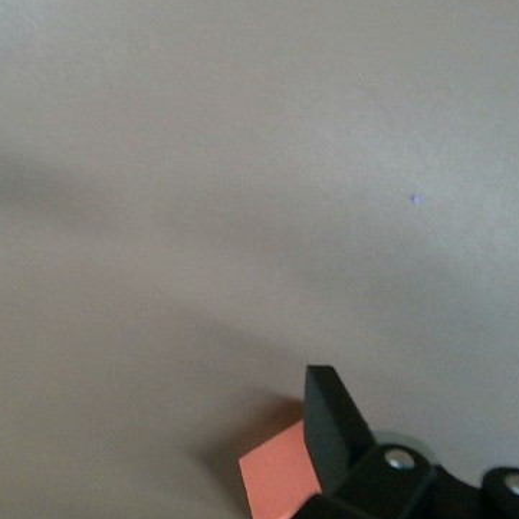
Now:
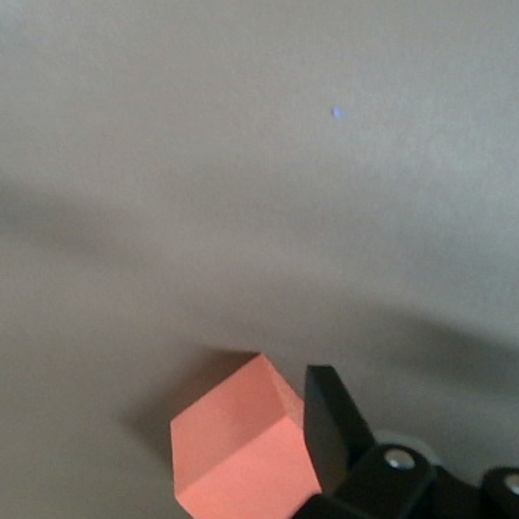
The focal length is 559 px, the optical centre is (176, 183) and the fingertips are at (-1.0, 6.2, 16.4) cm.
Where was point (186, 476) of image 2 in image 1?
[264, 514]
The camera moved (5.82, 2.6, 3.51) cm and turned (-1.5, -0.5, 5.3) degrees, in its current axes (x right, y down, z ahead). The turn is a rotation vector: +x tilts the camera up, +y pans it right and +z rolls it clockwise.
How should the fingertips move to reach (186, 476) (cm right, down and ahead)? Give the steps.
Match in image 1: (264, 514)
Lens distortion: small
Without the rotation = (264, 514) rotated by (1.5, 0.5, -5.3) degrees = (297, 485)
Shift in x = 297 - 186 = 111 px
Pixels from centre = 297 - 176 = 121 px
Depth = (focal length * move right - pixels from centre * move ahead) / shift = (559 * 5.82 - 121 * 3.51) / 111 = (3253.38 - 424.71) / 111 = 2828.67 / 111 = 25.5 cm
Right of the camera ≈ 0.4 cm
Down from the camera ≈ 13.6 cm
Offset = (right, down, depth) - fingertips = (0.4, 13.6, 25.5) - (-1.0, 6.2, 16.4) = (1.4, 7.4, 9.1) cm
Would the fingertips close on that exact spot? no
